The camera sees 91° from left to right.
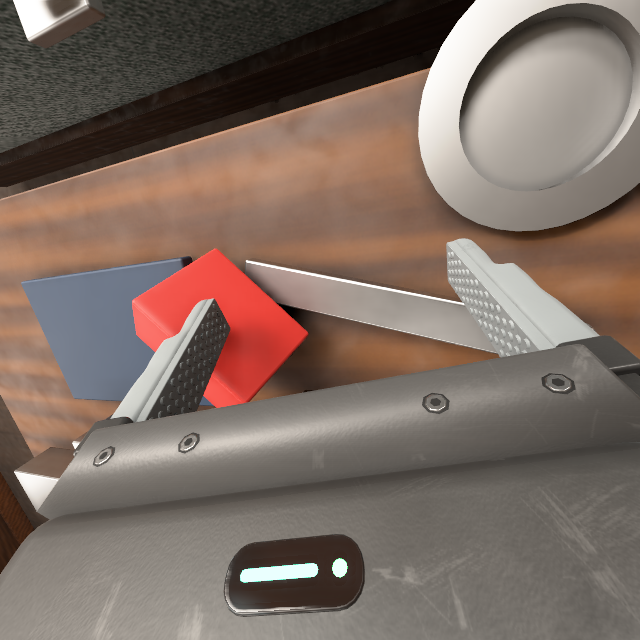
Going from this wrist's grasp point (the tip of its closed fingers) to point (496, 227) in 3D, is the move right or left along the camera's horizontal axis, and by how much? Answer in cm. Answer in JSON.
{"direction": "right", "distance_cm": 8.3}

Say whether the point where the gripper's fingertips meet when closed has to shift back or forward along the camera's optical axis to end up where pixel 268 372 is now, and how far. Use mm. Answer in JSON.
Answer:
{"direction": "forward", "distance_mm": 22}

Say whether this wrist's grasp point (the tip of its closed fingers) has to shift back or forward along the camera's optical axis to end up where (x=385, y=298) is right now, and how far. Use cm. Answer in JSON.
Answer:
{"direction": "forward", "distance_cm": 3.3}

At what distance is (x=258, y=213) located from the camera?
201 mm

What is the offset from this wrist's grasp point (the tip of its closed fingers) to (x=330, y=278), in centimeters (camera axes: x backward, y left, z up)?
(-3.9, -0.2, 1.0)

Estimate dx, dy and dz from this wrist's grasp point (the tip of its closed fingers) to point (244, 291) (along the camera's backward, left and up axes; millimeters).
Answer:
(-37, 50, 2)

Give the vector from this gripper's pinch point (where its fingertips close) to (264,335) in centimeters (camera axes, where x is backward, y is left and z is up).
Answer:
(-3.0, 3.6, -2.4)

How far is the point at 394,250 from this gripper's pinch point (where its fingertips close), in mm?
57

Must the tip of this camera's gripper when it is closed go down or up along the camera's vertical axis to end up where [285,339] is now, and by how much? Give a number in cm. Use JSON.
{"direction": "down", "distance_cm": 2.7}

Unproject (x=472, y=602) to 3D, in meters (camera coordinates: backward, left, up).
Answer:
(-0.035, -0.017, -0.031)

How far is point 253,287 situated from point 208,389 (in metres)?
0.066

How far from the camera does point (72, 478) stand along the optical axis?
6.6 centimetres

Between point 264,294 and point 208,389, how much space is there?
0.065m

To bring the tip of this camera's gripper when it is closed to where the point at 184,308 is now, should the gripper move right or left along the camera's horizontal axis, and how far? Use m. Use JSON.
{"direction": "left", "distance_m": 0.077}

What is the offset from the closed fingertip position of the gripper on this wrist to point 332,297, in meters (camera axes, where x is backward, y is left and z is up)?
(-0.043, -0.004, -0.001)

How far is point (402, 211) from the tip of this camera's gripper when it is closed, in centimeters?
6.6

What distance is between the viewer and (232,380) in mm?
163

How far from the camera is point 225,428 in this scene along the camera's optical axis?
0.066m

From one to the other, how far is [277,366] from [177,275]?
2.99 inches

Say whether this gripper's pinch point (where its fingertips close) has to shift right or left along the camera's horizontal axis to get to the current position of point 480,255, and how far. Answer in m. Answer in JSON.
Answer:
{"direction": "right", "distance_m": 0.057}
